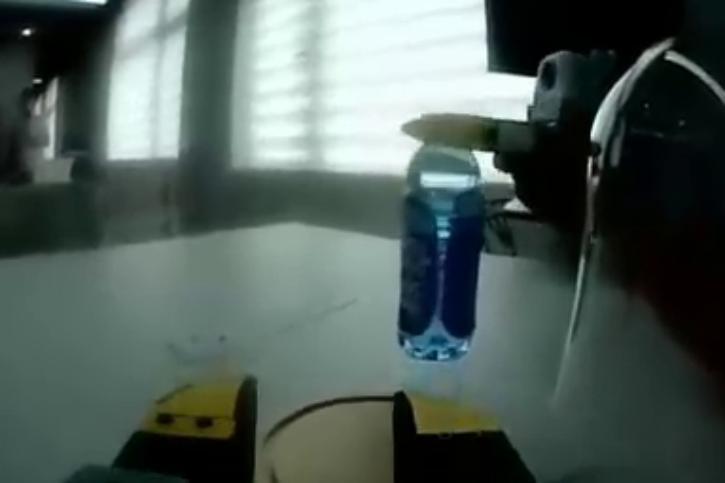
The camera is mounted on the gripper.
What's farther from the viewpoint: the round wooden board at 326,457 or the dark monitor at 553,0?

dark monitor

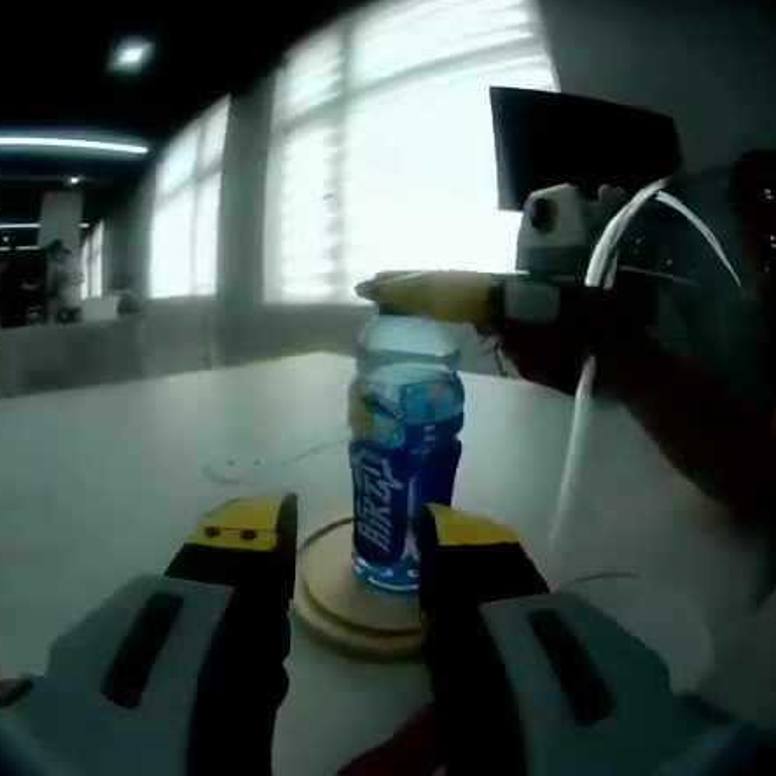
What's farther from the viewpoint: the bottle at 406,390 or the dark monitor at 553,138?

dark monitor

